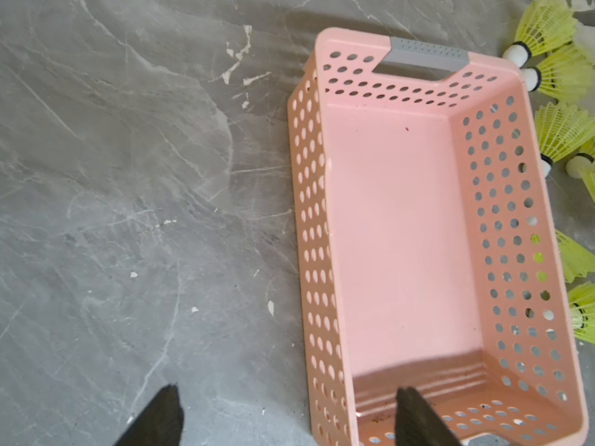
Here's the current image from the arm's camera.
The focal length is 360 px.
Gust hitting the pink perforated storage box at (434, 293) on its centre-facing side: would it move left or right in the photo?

right

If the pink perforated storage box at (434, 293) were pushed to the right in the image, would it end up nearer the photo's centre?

no

